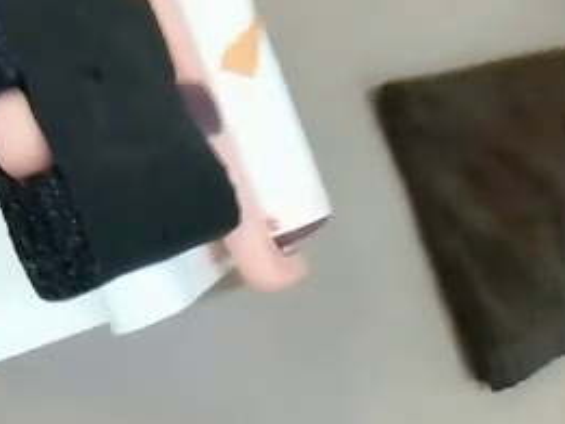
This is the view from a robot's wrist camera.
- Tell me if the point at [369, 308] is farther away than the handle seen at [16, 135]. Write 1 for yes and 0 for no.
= 1
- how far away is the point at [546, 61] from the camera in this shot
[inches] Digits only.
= 17.0
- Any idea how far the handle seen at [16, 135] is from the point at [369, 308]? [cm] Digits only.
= 23.2
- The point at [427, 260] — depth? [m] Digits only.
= 0.385
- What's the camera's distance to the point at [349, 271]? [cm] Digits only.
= 36.4
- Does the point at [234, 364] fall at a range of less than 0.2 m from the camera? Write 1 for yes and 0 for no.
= 0
